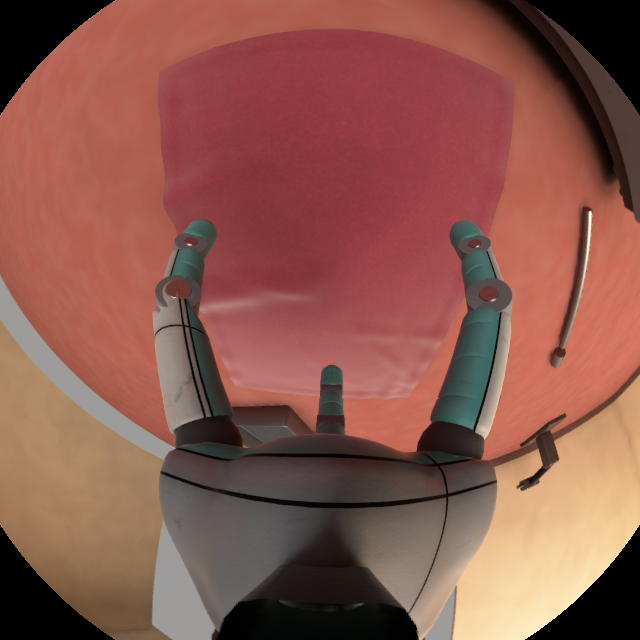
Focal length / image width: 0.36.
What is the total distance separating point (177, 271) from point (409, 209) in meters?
0.172

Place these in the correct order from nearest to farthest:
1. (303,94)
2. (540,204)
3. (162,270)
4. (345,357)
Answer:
(303,94)
(540,204)
(162,270)
(345,357)

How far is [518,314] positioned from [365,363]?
23.2 centimetres

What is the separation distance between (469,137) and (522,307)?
229mm

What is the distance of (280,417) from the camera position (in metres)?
0.384

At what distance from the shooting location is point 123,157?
0.124 metres

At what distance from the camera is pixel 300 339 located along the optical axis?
274 millimetres

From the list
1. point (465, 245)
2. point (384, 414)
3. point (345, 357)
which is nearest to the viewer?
point (465, 245)

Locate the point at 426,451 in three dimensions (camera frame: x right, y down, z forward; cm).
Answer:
(2.5, 3.0, 4.3)

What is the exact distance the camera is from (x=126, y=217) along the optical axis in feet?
0.555

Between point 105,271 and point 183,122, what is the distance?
234 millimetres

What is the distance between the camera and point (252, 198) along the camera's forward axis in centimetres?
16.4

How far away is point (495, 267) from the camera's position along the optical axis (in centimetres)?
6.8

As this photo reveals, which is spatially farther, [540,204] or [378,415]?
[378,415]

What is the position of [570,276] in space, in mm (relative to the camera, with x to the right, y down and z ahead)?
(352, -61, 177)

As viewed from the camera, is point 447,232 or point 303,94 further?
point 447,232

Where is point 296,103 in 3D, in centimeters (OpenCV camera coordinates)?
(-1.7, -15.5, 11.2)

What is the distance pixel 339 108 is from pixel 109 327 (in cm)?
47.0

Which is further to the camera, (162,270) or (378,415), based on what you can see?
(378,415)

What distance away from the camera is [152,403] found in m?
0.509

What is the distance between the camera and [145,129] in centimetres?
11.1

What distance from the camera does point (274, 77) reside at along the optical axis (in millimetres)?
95

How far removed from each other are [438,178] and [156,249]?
282mm
